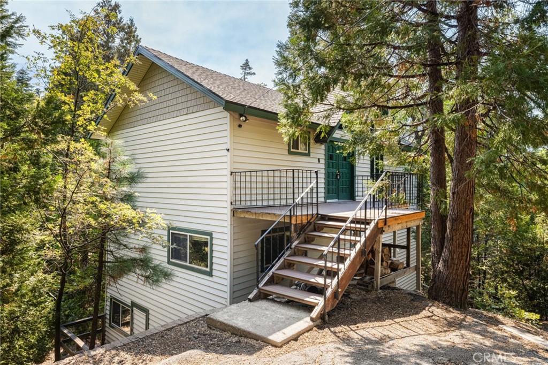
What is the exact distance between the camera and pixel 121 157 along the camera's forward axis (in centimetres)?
650

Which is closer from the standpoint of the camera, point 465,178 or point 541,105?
point 541,105

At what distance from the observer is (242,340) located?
14.7 ft

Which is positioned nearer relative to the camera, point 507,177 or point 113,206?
point 507,177

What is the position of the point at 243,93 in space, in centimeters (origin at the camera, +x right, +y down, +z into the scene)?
(-84, -246, 873)

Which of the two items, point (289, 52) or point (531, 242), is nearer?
point (289, 52)

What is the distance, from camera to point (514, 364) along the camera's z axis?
12.0ft

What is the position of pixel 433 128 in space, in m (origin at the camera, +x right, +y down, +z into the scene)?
(3.01, -1.02, 5.91)

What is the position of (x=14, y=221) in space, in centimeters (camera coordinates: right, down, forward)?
(-339, 51, 410)

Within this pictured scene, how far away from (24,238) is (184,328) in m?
2.68

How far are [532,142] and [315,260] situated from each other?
3.68 metres

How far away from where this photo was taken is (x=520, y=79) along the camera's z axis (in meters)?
3.86

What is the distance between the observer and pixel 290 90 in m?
6.66

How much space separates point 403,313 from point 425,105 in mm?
4541

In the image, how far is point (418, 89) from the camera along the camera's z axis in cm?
741

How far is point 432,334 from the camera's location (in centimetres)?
469

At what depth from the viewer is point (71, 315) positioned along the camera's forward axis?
495 inches

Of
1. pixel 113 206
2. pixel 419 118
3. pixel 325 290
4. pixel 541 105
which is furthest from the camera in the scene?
pixel 419 118

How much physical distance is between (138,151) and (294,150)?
16.6 feet

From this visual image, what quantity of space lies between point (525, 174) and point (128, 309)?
36.8 feet

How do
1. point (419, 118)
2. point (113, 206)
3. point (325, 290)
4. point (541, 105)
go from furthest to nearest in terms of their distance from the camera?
point (419, 118) > point (113, 206) > point (325, 290) > point (541, 105)

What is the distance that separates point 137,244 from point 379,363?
826cm

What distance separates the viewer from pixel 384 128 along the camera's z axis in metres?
7.82
